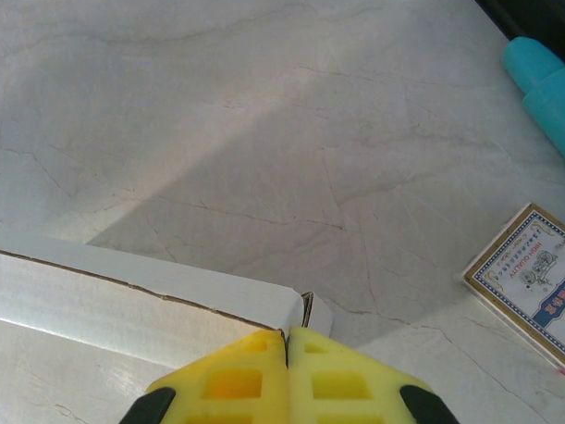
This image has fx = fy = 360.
1. Check: the surface at (224, 333) nearer than 20 cm to camera?
yep
2. what is distance of the box at (155, 284) to the camera
(in centimetres)
The box at (155, 284) sits about 10.0 cm away.
3. Depth estimate for the small patterned card packet at (534, 284), please. (in centimetres)
Around 19.1 cm.
